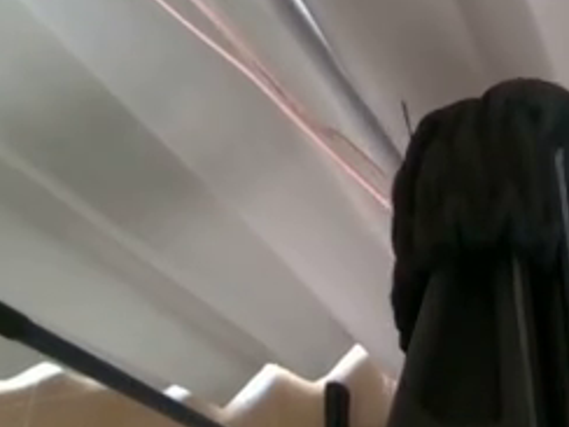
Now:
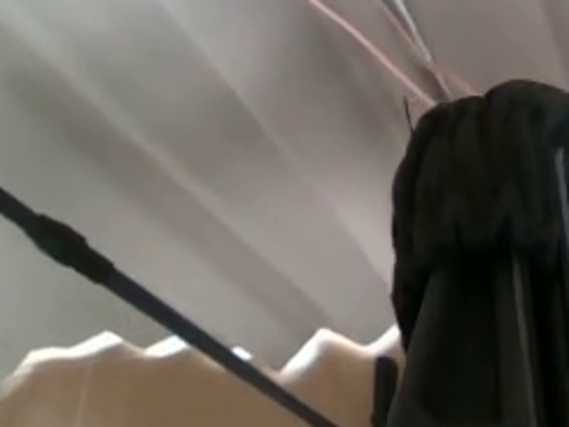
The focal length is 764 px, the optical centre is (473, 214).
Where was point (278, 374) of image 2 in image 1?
[223, 411]
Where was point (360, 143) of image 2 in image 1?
[293, 178]
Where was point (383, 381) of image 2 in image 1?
[335, 411]
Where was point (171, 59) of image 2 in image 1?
[80, 100]
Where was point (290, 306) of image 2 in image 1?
[233, 339]
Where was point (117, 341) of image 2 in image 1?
[57, 371]
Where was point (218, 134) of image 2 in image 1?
[138, 172]
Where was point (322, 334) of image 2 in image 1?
[269, 369]
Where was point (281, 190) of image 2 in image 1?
[210, 225]
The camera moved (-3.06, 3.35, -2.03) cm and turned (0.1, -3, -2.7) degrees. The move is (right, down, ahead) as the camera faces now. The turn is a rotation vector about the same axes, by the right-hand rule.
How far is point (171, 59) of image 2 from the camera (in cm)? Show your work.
Match in image 1: (80, 100)
Lens distortion: small
Without the rotation = (80, 100) rotated by (-0.1, 3, 2.7) degrees = (135, 87)
Shift in x = 135 - 171 = -36 px
Pixels from centre = 135 - 473 = -338 px
Depth = (focal length * move right - pixels from centre * move ahead) / shift = (764 * (-3.06) - (-338) * (-2.03)) / (-36) = (-2337.84 - 686.14) / (-36) = -3023.98 / (-36) = 84.0 cm
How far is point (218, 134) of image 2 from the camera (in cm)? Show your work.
Match in image 1: (138, 172)
Lens distortion: small
Without the rotation = (138, 172) rotated by (-0.1, 3, 2.7) degrees = (187, 160)
Shift in x = 187 - 218 = -31 px
Pixels from centre = 187 - 473 = -286 px
Depth = (focal length * move right - pixels from centre * move ahead) / shift = (764 * (-3.06) - (-286) * (-2.03)) / (-31) = (-2337.84 - 580.58) / (-31) = -2918.42 / (-31) = 94.1 cm
